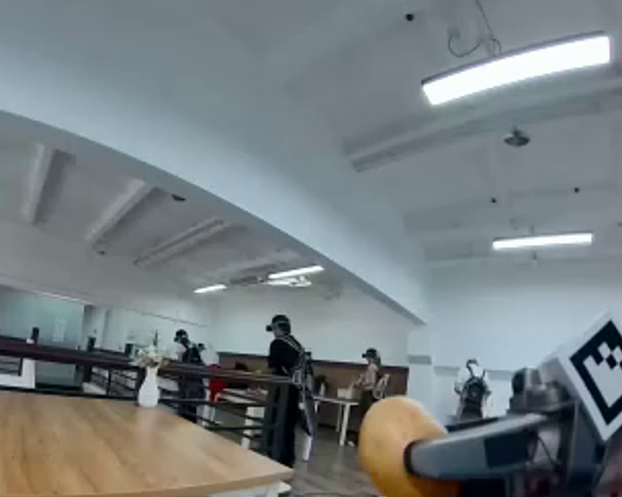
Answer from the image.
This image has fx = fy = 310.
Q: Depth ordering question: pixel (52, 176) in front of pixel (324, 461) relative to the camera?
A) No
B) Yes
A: A) No
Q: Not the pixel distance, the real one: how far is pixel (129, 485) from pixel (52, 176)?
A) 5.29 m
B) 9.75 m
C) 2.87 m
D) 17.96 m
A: A) 5.29 m
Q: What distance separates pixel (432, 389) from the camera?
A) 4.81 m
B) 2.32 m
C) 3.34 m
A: A) 4.81 m
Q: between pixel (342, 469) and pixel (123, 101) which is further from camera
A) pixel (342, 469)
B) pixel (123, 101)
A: A) pixel (342, 469)
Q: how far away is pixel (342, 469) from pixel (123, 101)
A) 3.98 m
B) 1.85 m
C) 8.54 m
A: A) 3.98 m
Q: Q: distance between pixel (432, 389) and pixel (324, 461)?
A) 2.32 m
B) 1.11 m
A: A) 2.32 m
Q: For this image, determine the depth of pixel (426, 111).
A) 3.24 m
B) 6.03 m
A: A) 3.24 m
